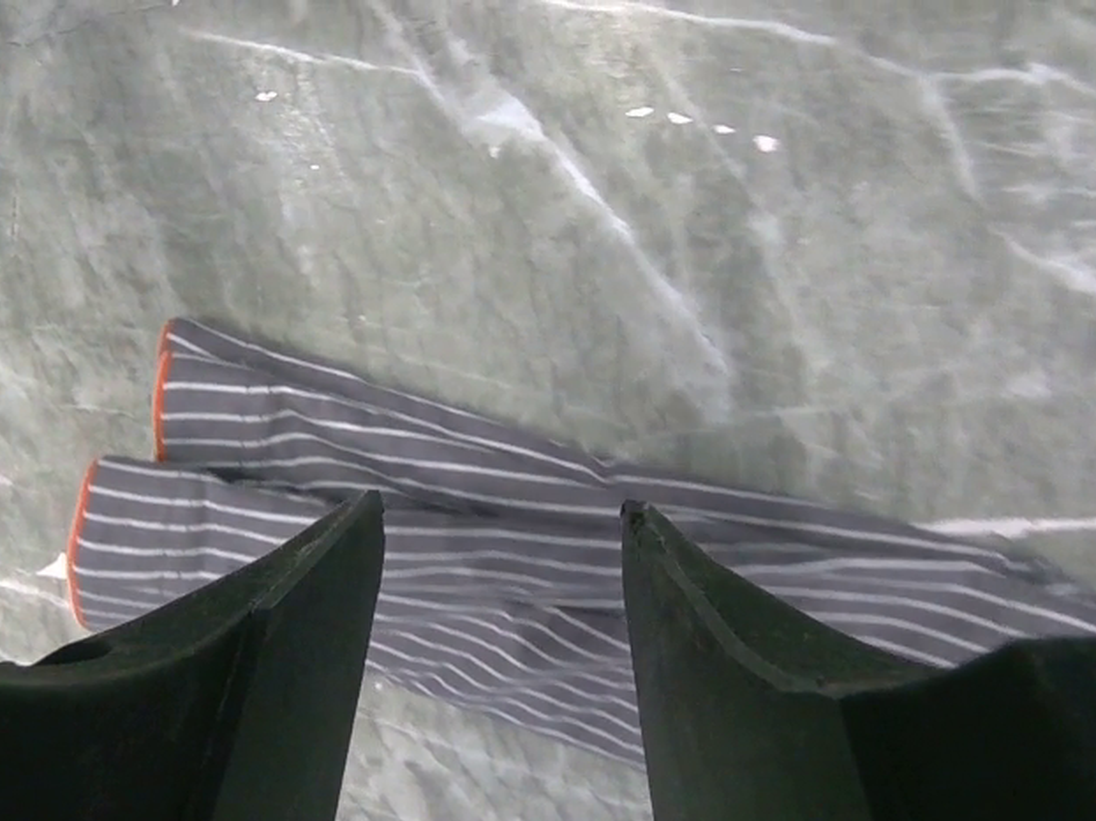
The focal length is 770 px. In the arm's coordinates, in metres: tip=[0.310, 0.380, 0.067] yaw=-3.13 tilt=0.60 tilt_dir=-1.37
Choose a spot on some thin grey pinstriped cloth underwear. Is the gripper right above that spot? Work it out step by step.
Thin grey pinstriped cloth underwear: at (281, 436)
Where the gripper would land: (532, 433)
Offset right in the picture ≈ -0.059 m
Offset up in the picture ≈ 0.004 m
Picture right, in the arm's axes = (cos(yaw), sin(yaw)) = (cos(-3.13), sin(-3.13)) = (-1.000, -0.012)
Picture up, in the arm's axes = (-sin(yaw), cos(yaw)) = (0.012, -1.000)
Move = offset right × picture right + offset up × picture up = -0.059 × (-1.000, -0.012) + 0.004 × (0.012, -1.000) = (0.059, -0.003) m
Target = tip + move = (0.310, 0.380) + (0.059, -0.003) = (0.369, 0.377) m
Length of the move = √(0.059² + (-0.003)²) = 0.059 m
Lined up (within 0.02 m)? 0.059 ≥ 0.02, so no
